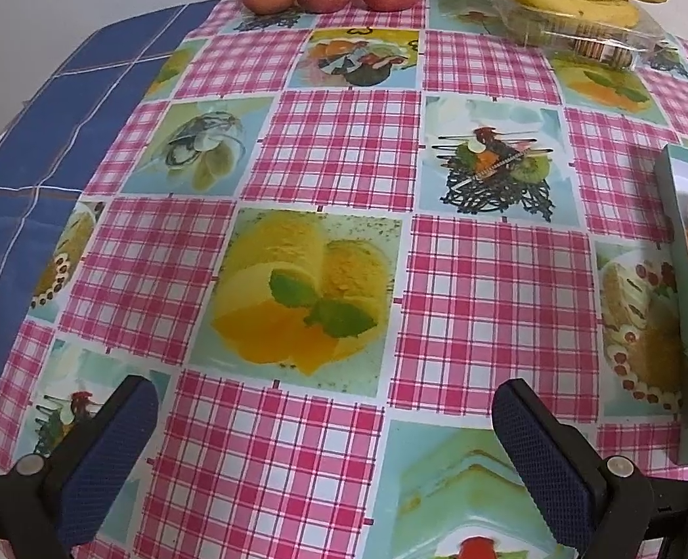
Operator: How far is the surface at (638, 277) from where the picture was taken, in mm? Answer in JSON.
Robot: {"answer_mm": 219}
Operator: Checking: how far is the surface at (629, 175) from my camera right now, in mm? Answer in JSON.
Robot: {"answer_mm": 253}
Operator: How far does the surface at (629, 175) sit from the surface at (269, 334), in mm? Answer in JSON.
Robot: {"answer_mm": 294}
